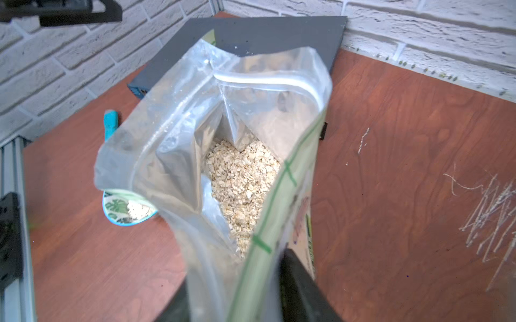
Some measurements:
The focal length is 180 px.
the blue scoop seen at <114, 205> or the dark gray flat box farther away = dark gray flat box
